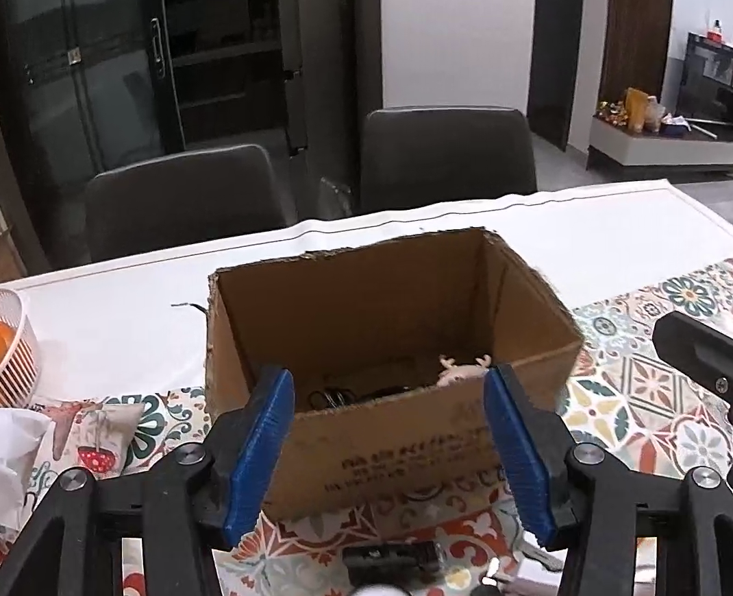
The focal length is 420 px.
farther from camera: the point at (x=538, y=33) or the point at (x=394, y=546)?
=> point at (x=538, y=33)
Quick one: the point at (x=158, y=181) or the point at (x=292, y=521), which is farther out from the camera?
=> point at (x=158, y=181)
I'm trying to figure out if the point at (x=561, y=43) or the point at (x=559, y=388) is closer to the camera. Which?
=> point at (x=559, y=388)
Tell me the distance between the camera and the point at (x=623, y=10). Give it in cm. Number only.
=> 184.5
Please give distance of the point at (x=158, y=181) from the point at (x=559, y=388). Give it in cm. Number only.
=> 66.7
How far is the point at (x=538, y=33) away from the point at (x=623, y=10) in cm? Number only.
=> 97.6
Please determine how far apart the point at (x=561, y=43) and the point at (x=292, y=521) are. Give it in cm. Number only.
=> 332.7
